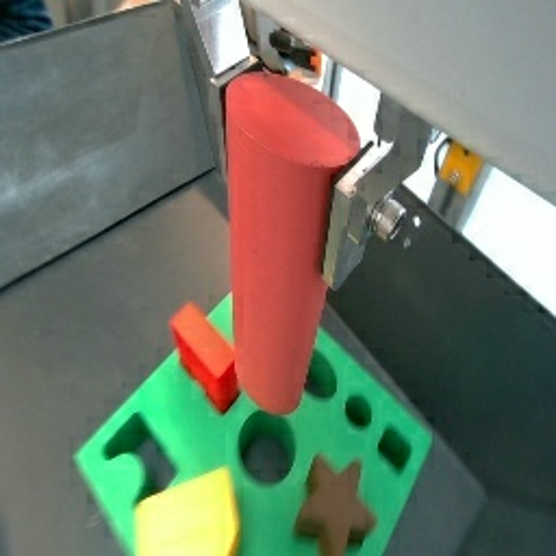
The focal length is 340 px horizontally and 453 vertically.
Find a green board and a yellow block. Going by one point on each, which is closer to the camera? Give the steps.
Green board: at (339, 426), depth ≈ 31.5 cm
Yellow block: at (200, 515), depth ≈ 22.9 cm
Depths: 22.9 < 31.5
Closer to the camera: yellow block
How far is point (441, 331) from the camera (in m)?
0.341
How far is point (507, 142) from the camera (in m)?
0.064
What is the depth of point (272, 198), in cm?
12.5
